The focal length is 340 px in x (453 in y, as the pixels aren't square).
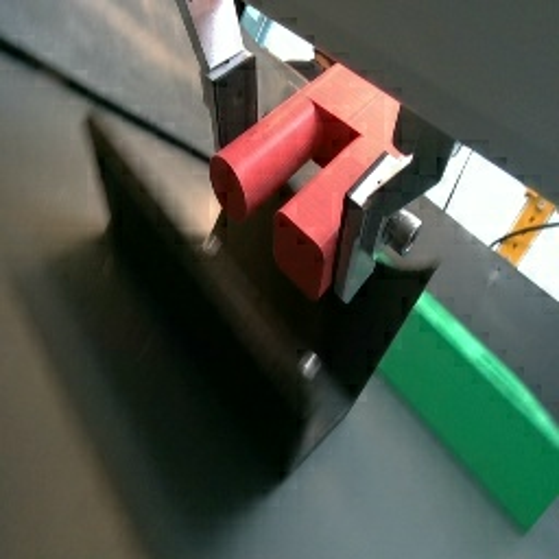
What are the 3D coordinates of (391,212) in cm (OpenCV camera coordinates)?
(3.7, -1.6, 10.6)

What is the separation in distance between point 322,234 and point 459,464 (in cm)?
19.3

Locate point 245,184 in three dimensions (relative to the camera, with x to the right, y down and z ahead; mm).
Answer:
(-11, -29, 140)

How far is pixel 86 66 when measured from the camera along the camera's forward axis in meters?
0.288

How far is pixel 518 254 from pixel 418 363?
0.436 meters

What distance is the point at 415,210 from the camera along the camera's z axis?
57.9cm

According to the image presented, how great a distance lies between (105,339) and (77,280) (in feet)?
0.082

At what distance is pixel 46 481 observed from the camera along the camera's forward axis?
73 millimetres

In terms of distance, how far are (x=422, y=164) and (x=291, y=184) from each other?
0.107 meters

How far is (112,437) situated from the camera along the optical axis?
8.9cm

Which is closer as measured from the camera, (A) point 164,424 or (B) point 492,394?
(A) point 164,424

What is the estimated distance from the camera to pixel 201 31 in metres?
0.134

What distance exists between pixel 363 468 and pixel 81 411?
120mm

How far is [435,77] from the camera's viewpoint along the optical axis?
63 mm

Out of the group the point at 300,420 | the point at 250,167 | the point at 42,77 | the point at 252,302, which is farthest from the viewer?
the point at 42,77

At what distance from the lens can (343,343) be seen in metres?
0.180

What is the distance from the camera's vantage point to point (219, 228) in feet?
0.722

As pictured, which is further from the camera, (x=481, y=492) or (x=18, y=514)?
(x=481, y=492)

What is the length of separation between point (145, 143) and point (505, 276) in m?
0.522

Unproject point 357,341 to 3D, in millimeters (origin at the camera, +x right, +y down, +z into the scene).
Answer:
(43, 24, 176)

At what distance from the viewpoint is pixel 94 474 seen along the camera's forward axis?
0.080m

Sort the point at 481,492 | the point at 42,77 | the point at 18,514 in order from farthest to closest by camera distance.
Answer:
the point at 42,77
the point at 481,492
the point at 18,514

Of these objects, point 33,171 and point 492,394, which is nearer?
point 33,171
